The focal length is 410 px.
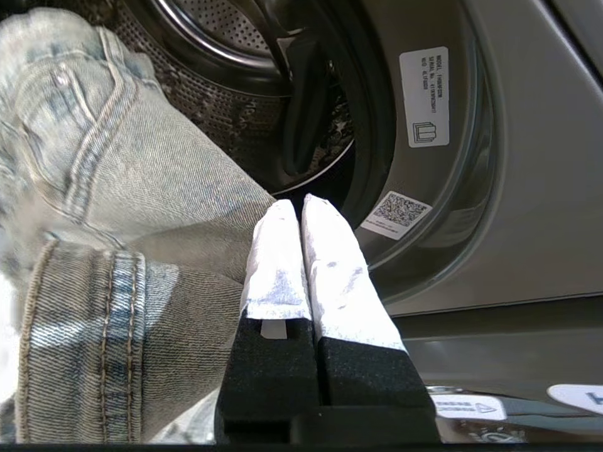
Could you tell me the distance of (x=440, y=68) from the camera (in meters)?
0.262

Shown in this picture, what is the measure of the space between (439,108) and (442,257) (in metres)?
0.122

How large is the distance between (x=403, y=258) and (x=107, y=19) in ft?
2.105

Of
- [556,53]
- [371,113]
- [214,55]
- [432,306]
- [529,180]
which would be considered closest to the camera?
[556,53]

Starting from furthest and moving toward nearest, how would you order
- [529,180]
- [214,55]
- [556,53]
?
[214,55] → [529,180] → [556,53]

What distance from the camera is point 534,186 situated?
22.9 centimetres

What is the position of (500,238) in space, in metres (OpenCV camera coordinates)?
(0.131, 0.008, 0.281)

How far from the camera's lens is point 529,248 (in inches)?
11.08

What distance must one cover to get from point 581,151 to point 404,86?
4.59 inches

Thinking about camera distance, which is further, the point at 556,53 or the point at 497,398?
the point at 497,398

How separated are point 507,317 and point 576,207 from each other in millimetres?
212

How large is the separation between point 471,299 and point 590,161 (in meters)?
0.194

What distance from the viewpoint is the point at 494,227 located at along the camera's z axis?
0.274m

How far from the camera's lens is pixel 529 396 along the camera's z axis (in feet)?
1.480

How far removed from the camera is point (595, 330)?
0.358 meters

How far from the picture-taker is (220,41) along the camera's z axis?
0.821 metres

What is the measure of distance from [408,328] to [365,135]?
0.279m

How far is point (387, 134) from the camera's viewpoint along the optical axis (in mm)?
314

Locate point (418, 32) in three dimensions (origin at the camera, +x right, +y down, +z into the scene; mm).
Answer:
(69, -115, 247)

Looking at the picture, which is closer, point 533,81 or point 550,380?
point 533,81

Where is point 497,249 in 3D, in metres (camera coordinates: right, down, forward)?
(0.135, 0.016, 0.294)

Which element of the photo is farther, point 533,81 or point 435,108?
point 435,108

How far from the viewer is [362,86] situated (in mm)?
281
